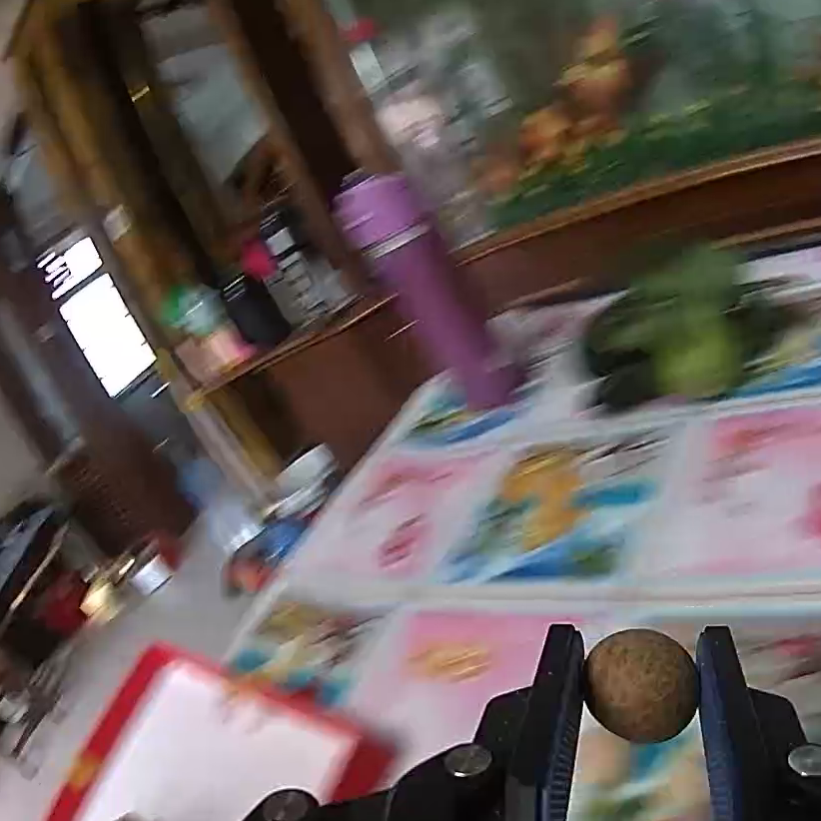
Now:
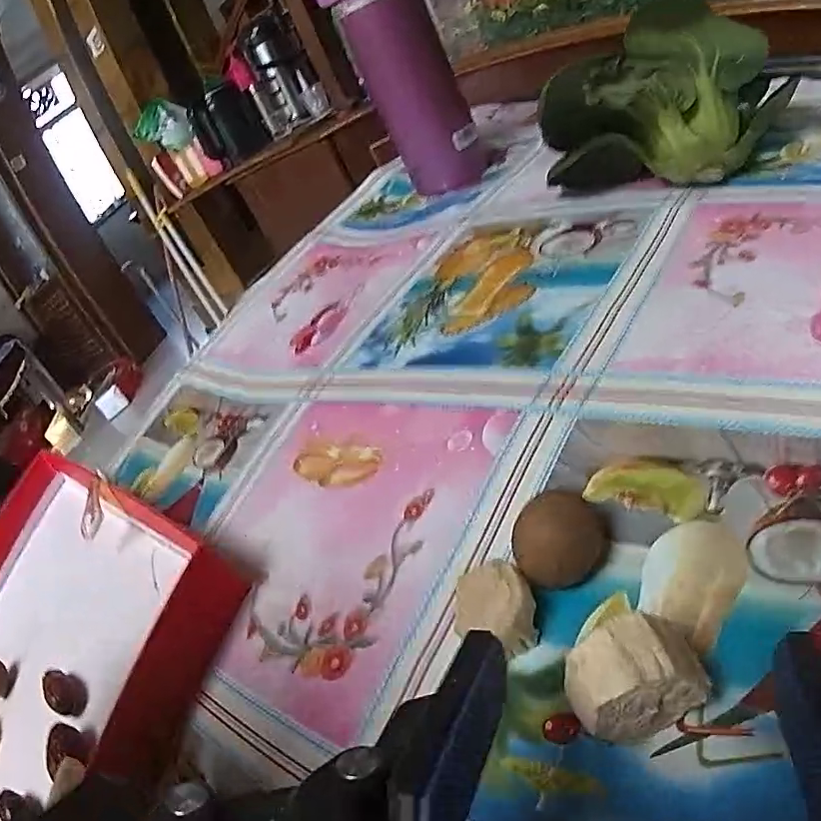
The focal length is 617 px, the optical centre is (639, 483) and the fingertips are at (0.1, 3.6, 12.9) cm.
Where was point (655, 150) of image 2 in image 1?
[666, 377]
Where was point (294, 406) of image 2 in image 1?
[397, 612]
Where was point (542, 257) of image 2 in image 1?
[588, 478]
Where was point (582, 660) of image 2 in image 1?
[672, 784]
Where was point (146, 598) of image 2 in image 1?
[289, 770]
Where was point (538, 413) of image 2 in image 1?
[605, 616]
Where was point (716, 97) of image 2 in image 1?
[711, 326]
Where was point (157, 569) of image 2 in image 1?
[303, 748]
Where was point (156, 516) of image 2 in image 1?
[282, 702]
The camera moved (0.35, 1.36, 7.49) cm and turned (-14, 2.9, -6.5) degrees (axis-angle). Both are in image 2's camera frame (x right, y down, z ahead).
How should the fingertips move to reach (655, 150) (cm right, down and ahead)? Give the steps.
Match in image 1: (666, 377)
Lens distortion: too large to triangulate
Estimated depth ~ 28.6 cm
Right of the camera ~ 0.8 cm
Down from the camera ~ -17.3 cm
From the fingertips = (right, down, depth) - fingertips = (0.8, -17.3, 28.6) - (0.1, 3.6, 12.9) = (0.7, -20.9, 15.7) cm
Between the fingers? no
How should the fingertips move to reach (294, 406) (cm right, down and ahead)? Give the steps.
Match in image 1: (397, 612)
Lens distortion: too large to triangulate
Estimated depth ~ 26.4 cm
Right of the camera ~ -16.8 cm
Down from the camera ~ -3.8 cm
From the fingertips = (right, down, depth) - fingertips = (-16.8, -3.8, 26.4) - (0.1, 3.6, 12.9) = (-16.9, -7.4, 13.5) cm
Between the fingers? no
